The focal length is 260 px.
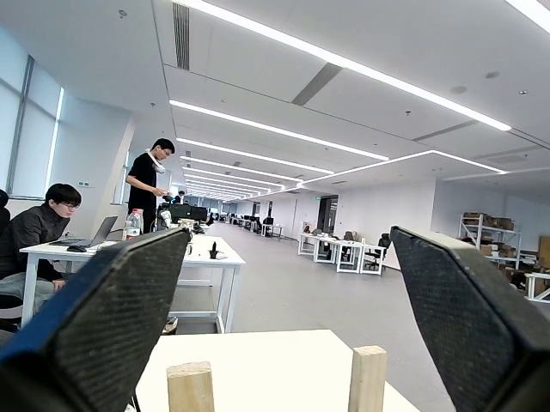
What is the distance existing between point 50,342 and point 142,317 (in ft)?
0.086

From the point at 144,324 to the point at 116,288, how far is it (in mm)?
17

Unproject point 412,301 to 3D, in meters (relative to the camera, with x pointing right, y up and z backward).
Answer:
(0.042, -0.027, -0.086)

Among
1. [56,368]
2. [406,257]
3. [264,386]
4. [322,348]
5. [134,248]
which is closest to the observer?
[56,368]

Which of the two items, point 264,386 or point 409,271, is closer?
point 409,271

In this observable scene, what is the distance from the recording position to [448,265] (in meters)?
0.066

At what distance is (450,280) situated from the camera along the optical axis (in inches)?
2.56

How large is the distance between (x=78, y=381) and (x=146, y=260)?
0.097 ft

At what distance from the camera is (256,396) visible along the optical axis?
54.5 cm

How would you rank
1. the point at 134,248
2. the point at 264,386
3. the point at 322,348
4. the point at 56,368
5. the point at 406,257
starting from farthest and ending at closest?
the point at 322,348 > the point at 264,386 > the point at 406,257 > the point at 134,248 > the point at 56,368

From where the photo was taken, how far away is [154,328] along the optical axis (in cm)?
7.7

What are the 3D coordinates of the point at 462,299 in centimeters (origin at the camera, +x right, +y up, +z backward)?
(4.1, -1.9, -6.1)

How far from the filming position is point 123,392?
6.3cm

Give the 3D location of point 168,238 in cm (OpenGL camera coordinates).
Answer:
(-3.8, -0.6, -8.4)

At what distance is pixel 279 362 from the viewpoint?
2.244ft

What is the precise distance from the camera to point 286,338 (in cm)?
82.3

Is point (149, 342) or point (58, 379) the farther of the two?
point (149, 342)

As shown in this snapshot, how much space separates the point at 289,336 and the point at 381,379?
1.983ft

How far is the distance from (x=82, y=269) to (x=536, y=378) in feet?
0.314

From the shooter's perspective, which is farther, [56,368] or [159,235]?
[159,235]

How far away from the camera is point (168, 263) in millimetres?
85

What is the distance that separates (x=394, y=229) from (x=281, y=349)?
74.7 centimetres

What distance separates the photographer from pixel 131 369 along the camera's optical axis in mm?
67
